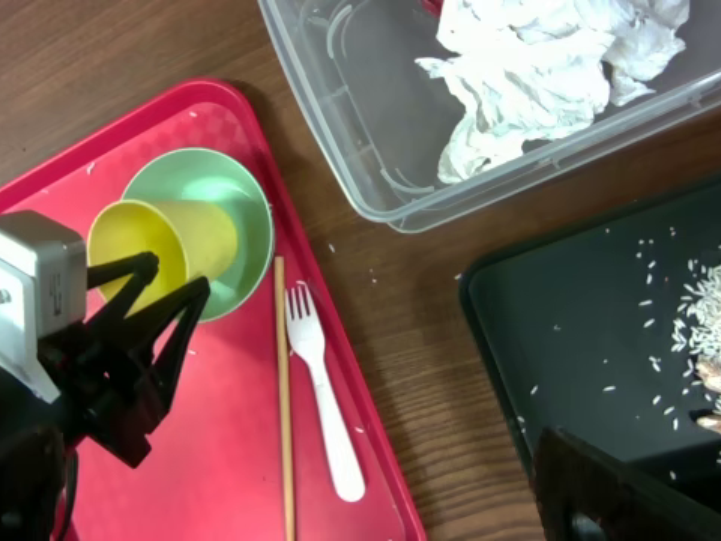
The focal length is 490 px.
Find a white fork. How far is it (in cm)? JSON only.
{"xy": [307, 338], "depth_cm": 35.2}
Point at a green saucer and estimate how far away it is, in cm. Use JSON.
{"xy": [193, 173], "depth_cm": 34.2}
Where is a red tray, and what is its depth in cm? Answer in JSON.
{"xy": [200, 493], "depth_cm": 38.4}
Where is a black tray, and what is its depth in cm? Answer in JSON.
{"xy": [553, 292], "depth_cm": 32.0}
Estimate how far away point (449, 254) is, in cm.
33.8
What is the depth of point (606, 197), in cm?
31.3
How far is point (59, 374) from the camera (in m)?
0.211
